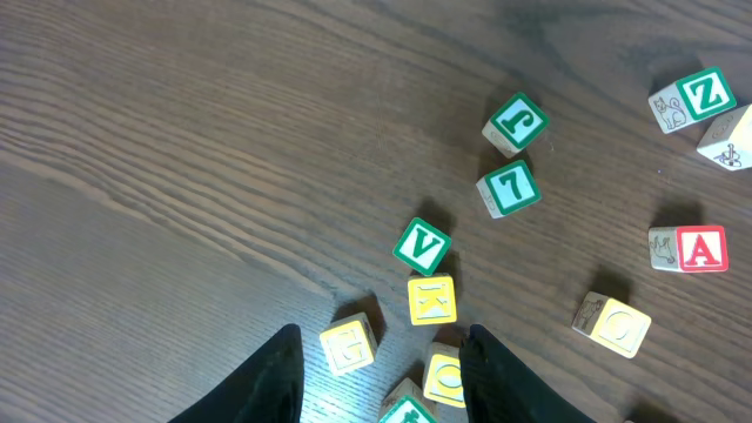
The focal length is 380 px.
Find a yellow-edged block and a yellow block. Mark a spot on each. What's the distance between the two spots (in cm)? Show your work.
Yellow-edged block: at (348, 341), depth ~ 25.7 cm
Yellow block: at (429, 289), depth ~ 25.5 cm
Difference in the image plane ~ 6.5 cm
Depth difference = 25.7 - 25.5 = 0.2 cm
Distance = sqrt(difference in the image plane**2 + depth difference**2) = sqrt(6.5**2 + 0.2**2) = 6.5 cm
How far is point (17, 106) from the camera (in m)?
0.325
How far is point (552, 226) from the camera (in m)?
0.280
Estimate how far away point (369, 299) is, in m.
0.288
